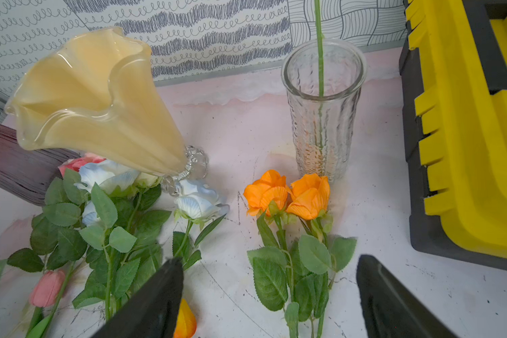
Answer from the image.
Question: Which direction, right or left, do you sweep the pink bud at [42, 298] to get it closer to the gripper, as the camera sees it?
Answer: right

Question: To place a caption next to the pink bud outside the gap between the pink bud and the gripper, should it sit to the left or right of the pink bud?
Answer: left

